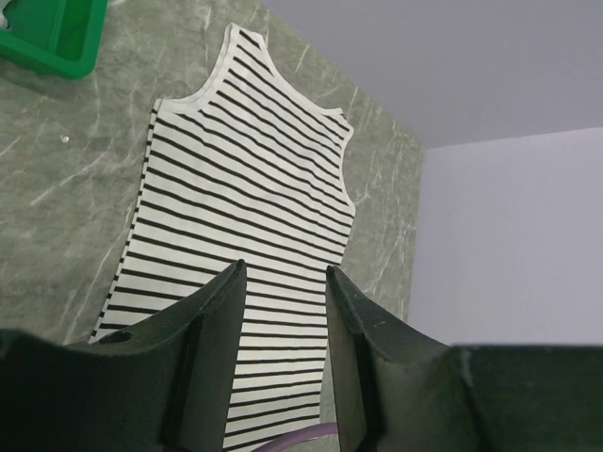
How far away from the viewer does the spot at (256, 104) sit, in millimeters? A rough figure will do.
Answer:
509
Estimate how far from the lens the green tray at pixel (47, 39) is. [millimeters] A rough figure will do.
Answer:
319
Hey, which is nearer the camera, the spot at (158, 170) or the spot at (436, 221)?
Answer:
spot at (158, 170)
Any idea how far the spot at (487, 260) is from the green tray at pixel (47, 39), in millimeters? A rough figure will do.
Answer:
855
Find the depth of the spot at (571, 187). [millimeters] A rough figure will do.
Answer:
753
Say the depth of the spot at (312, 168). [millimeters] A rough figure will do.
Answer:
604
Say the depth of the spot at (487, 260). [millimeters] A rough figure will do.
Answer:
828
